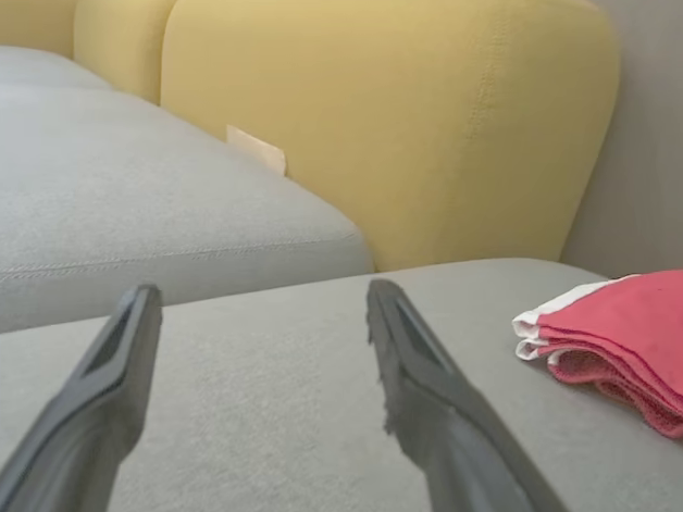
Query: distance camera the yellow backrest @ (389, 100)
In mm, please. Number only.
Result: 767
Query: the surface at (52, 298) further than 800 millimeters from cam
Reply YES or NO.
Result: NO
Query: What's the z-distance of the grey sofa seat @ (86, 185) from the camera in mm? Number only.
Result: 617
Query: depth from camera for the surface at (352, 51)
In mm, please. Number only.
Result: 823
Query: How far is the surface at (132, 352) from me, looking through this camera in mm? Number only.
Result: 82
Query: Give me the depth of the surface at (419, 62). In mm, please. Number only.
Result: 725
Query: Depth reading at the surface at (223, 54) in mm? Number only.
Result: 1177
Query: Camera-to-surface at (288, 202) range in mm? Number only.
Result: 746
